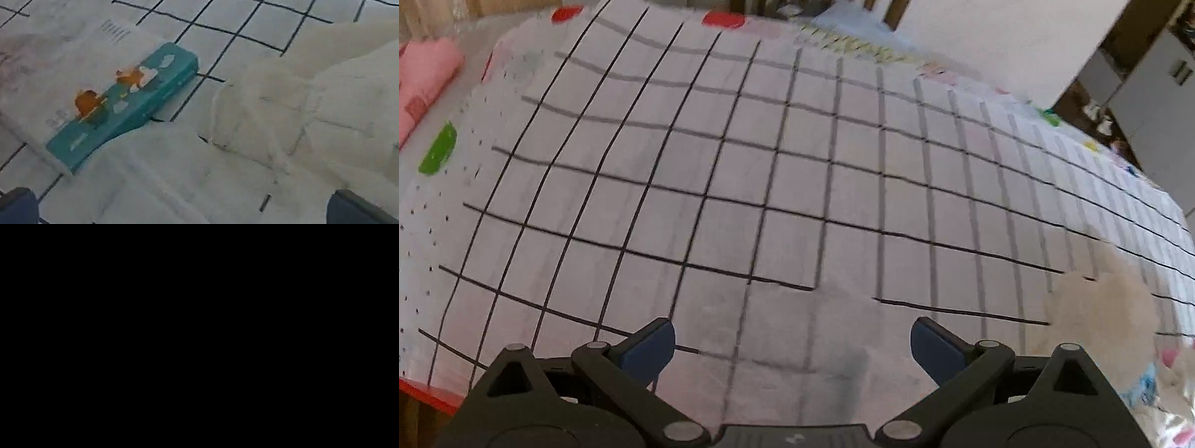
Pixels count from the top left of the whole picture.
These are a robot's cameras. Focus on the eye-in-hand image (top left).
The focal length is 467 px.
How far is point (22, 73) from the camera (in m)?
0.306
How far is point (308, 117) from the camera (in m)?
0.255
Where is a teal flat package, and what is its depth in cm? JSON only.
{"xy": [127, 109], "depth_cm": 27.6}
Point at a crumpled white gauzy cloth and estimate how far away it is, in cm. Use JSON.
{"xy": [358, 84], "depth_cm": 23.8}
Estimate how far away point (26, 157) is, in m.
0.282
